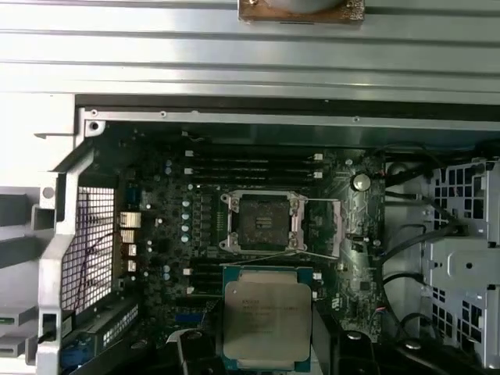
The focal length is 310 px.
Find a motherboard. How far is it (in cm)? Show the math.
Position in the image: (208, 208)
Edges: (122, 240), (380, 240)
Size in the image = 380 - 122 = 258 px
Actual size ≈ 29.6 cm
Distance = focal length · actual size / size in the image = 310 · 29.6 / 258 = 35.6 cm
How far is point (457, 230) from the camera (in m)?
0.31
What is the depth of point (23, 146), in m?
0.39
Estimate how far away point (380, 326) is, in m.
0.36
